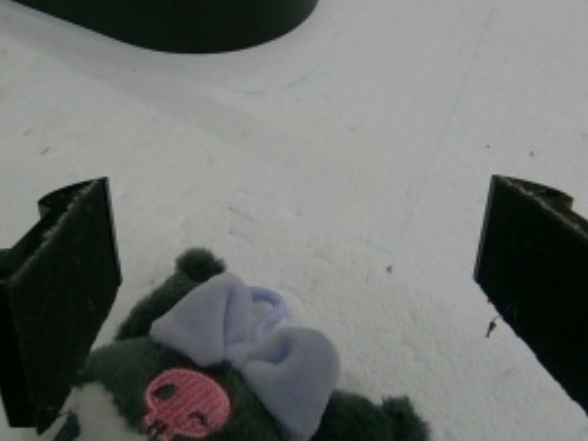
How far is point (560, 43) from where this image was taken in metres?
0.289

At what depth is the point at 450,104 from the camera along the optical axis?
246 millimetres

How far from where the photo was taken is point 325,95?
239mm

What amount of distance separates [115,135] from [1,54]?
3.30 inches

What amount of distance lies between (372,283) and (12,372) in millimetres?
131

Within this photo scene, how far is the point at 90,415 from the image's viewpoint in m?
0.095

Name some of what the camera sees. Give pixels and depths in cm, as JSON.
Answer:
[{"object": "plush toy", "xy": [233, 435], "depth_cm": 9.4}]

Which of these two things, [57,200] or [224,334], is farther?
[224,334]

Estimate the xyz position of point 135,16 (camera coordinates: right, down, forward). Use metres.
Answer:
(-0.078, -0.099, 0.234)

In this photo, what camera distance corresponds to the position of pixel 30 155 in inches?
7.71

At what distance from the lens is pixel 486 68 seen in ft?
0.876

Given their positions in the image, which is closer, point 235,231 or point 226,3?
point 235,231

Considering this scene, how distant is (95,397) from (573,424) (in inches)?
5.70

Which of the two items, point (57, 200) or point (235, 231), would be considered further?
point (235, 231)

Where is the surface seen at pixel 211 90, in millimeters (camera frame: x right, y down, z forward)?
(-40, -62, 233)

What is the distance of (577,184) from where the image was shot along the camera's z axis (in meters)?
0.223

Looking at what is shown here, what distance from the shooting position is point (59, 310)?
0.078 m
